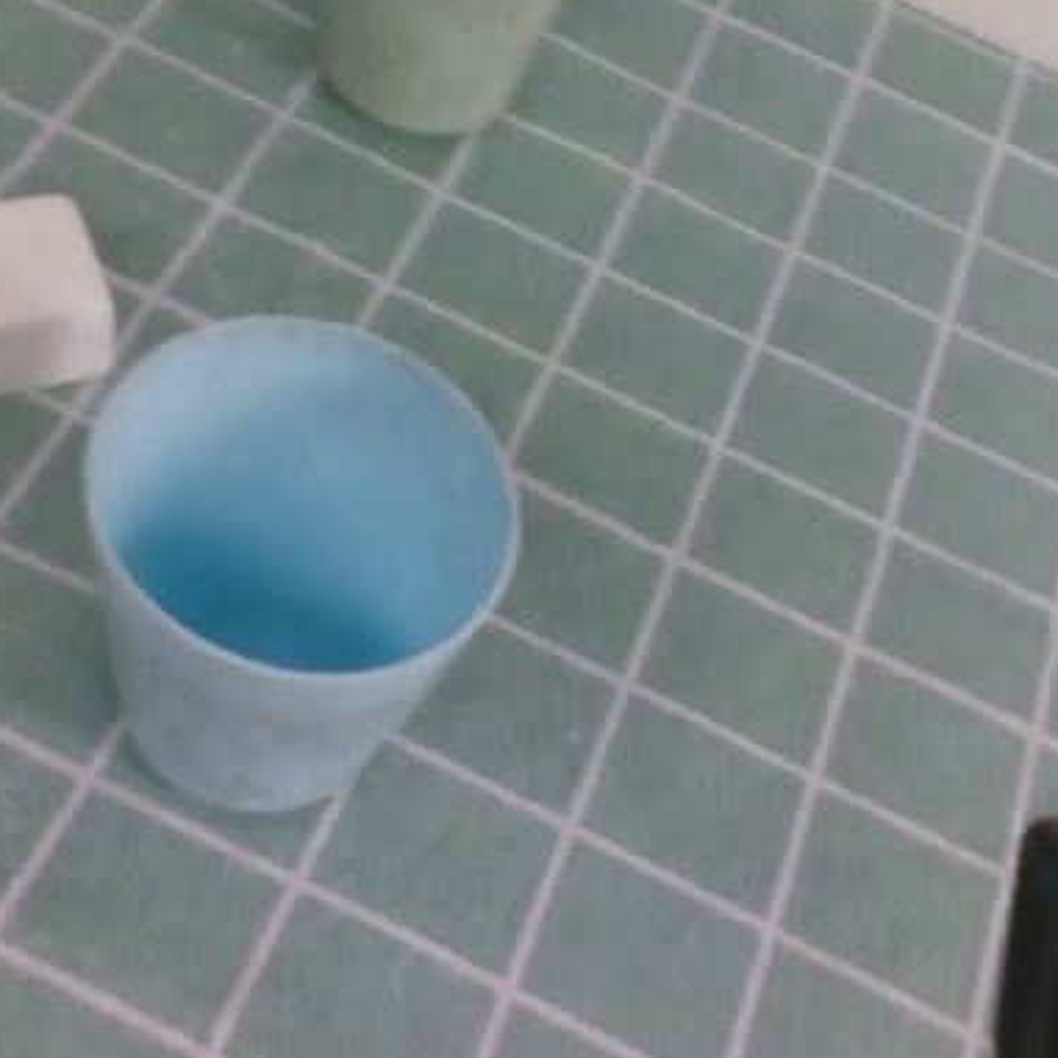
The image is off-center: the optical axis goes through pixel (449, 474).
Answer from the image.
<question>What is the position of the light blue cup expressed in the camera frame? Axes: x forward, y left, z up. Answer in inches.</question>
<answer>(14.0, 1.3, -0.2)</answer>
